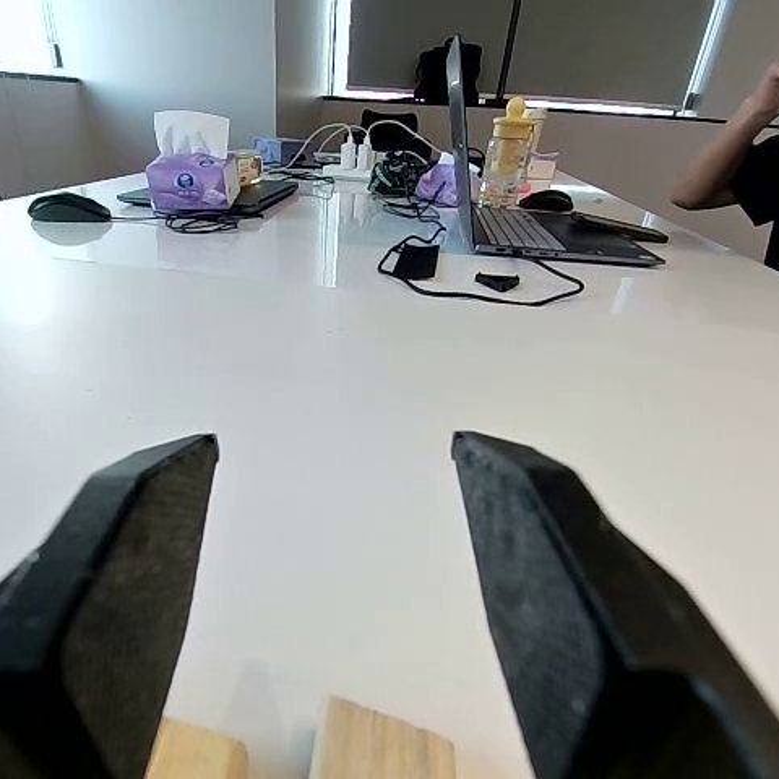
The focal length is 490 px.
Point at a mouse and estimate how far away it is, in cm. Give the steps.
Position in the image: (64, 206)
Opposite edges: (30, 206), (104, 206)
Apparent size = 104 - 30 = 74 px
Actual size ~ 9.8 cm
Depth = focal length * actual size / apparent size = 490 * 9.8 / 74 = 64.9 cm
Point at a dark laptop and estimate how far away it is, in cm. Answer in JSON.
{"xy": [494, 231], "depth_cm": 71.7}
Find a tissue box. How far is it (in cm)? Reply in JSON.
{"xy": [187, 182], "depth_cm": 70.4}
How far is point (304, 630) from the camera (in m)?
0.171
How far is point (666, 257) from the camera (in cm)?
71.9
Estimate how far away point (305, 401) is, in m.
0.305
